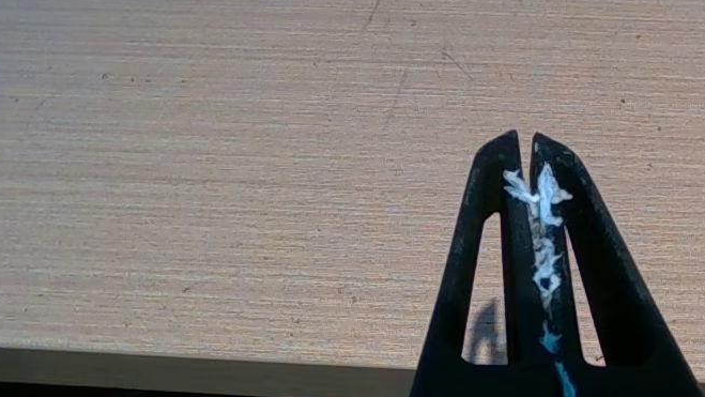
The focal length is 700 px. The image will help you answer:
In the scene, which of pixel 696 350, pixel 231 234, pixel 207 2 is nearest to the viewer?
pixel 696 350

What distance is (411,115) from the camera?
29.5 centimetres

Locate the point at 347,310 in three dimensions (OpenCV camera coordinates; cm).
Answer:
(-0.1, 4.0, 25.3)

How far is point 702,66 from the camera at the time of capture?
0.291 meters

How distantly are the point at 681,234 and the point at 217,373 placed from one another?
18.0cm

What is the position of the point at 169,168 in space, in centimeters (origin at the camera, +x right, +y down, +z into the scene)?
(-7.2, -1.2, 29.4)

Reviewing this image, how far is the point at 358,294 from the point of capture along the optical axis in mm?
256

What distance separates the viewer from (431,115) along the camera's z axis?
0.963 ft

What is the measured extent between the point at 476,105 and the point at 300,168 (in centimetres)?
7.9

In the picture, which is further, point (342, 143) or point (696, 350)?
point (342, 143)

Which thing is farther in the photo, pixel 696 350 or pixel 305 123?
pixel 305 123

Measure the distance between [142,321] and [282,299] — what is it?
50mm

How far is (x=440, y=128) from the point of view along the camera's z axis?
0.289 meters

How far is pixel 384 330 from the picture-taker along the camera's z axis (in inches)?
9.75

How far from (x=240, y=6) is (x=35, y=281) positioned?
151 mm

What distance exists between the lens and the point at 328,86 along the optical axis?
30.8 centimetres

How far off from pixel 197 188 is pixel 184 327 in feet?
0.187

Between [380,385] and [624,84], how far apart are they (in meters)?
0.165

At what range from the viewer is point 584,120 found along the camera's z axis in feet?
0.929

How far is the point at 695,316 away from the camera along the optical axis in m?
0.234

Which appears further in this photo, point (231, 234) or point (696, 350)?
point (231, 234)

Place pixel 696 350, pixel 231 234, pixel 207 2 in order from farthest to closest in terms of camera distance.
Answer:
pixel 207 2
pixel 231 234
pixel 696 350

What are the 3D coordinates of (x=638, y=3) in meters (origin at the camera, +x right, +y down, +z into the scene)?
(0.137, -0.094, 0.314)
